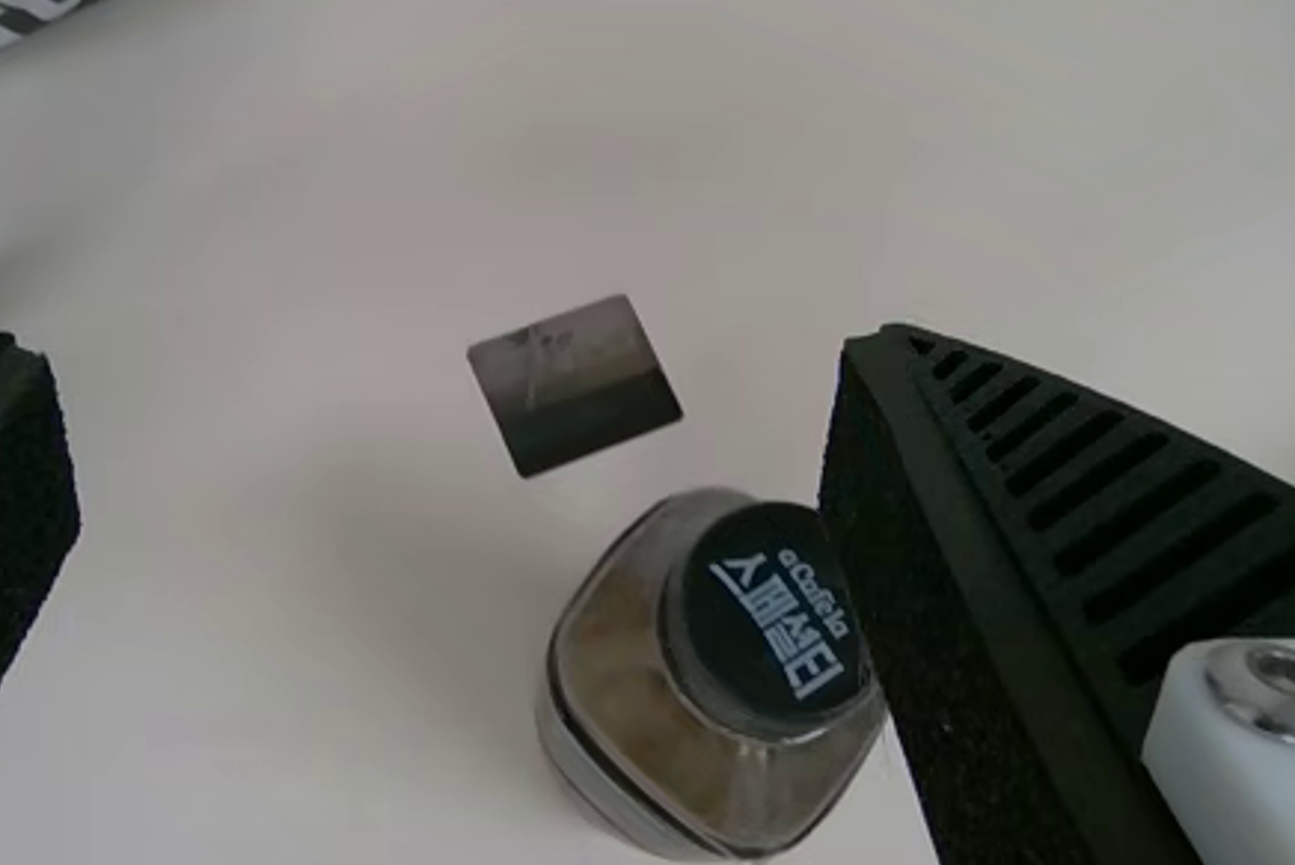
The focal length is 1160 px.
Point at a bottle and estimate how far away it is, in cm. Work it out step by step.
Location: (651, 682)
Edges: (584, 583), (861, 768)
Size in the image = √((861 - 584)² + (768 - 583)²) = 333 px
Real size ≈ 6.4 cm
Distance from the camera = focal length × real size / size in the image = 1160 × 6.4 / 333 = 22.3 cm
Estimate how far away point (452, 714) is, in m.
0.346
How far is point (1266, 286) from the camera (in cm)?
43.8
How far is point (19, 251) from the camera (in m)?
0.408
